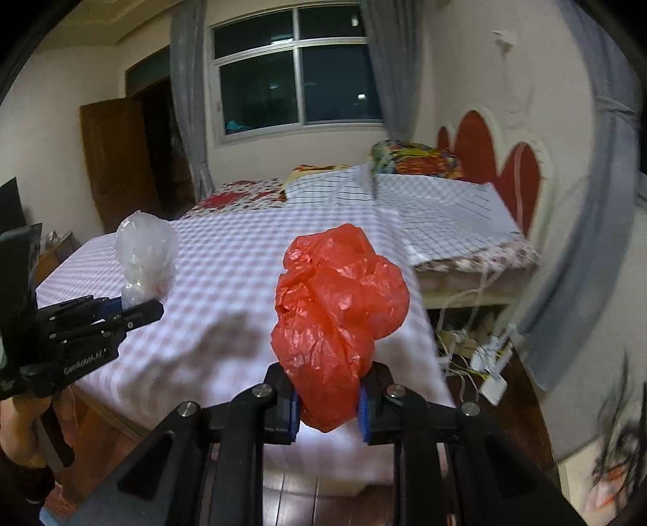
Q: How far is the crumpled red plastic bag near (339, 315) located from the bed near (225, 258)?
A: 0.340 m
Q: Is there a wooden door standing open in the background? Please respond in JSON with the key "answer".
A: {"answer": "yes"}
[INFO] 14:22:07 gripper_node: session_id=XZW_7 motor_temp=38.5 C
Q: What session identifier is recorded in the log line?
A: The session identifier is XZW_7.
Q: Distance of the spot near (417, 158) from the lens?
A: 1.387 m
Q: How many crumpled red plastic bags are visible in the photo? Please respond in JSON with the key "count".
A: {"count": 1}
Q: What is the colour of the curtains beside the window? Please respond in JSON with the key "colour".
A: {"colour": "grey"}
